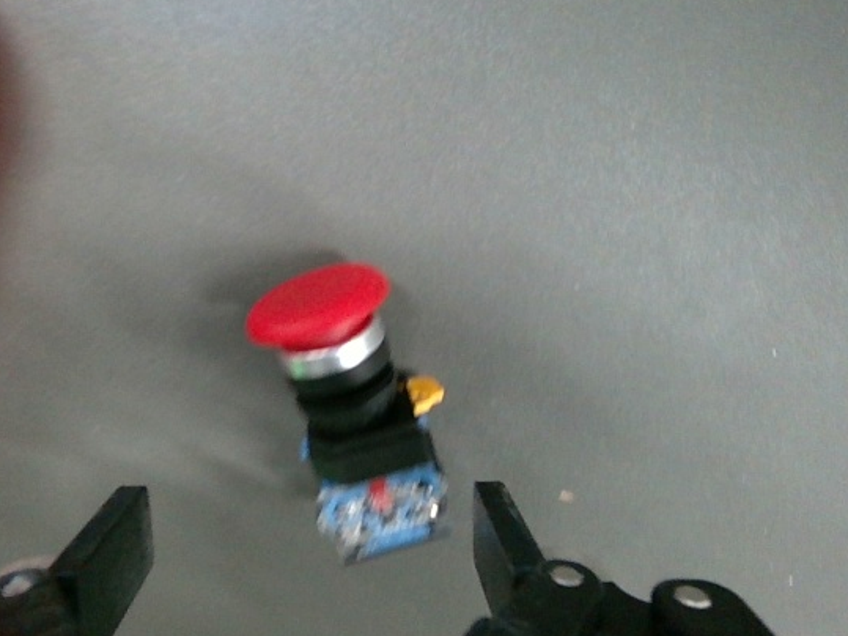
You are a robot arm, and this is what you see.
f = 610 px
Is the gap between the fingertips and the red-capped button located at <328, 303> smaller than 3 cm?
no
